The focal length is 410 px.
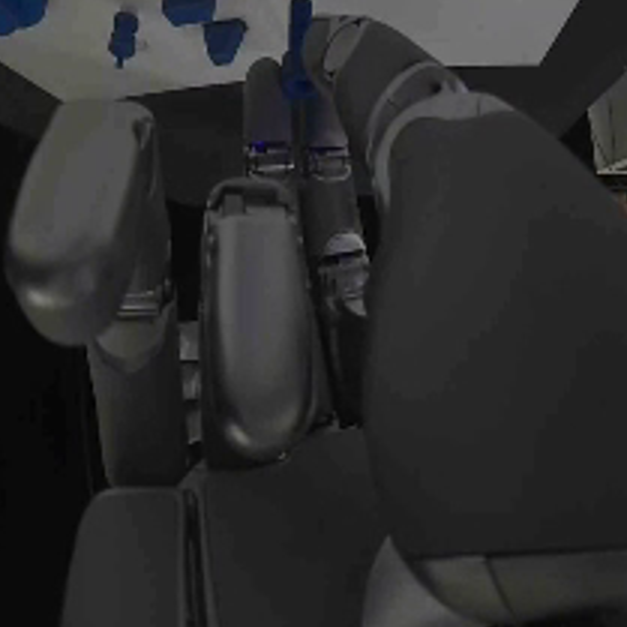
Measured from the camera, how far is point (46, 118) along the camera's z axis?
1.071 ft

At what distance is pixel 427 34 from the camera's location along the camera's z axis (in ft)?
0.664

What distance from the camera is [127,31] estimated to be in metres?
0.174

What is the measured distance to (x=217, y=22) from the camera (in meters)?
0.188

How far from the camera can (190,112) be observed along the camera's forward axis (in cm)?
33.0

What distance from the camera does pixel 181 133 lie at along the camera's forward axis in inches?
14.96

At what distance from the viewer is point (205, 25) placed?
0.191 metres

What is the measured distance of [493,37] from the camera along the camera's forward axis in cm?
20.1
